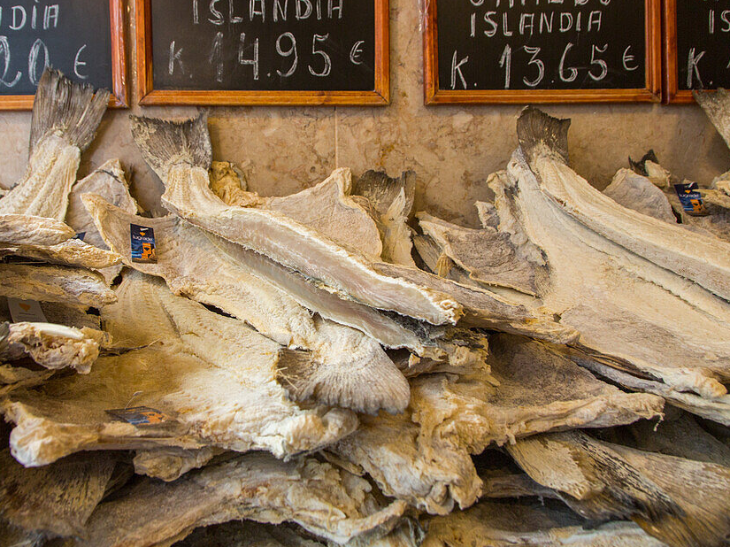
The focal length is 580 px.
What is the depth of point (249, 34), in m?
1.06
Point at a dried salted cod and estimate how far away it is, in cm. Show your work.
Pixel: (236, 501)
Edge pixels: (67, 542), (403, 504)
Apparent size = sqrt((403 - 67)^2 + (542 - 504)^2) = 338 px
True size ≈ 32.6 cm
Distance = focal length * true size / apparent size = 580 * 32.6 / 338 = 55.9 cm
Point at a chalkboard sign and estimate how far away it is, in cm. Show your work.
Pixel: (541, 9)
Edge pixels: (426, 9), (657, 9)
Apparent size = 657 - 426 = 231 px
True size ≈ 44.3 cm
Distance = focal length * true size / apparent size = 580 * 44.3 / 231 = 111.2 cm
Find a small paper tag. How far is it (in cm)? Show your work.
Pixel: (138, 415)
Edge pixels: (105, 412), (165, 418)
Apparent size = sqrt((165 - 105)^2 + (418 - 412)^2) = 60 px
True size ≈ 5.9 cm
Distance = focal length * true size / apparent size = 580 * 5.9 / 60 = 57.0 cm
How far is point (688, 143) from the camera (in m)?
1.15
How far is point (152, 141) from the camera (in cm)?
101.1
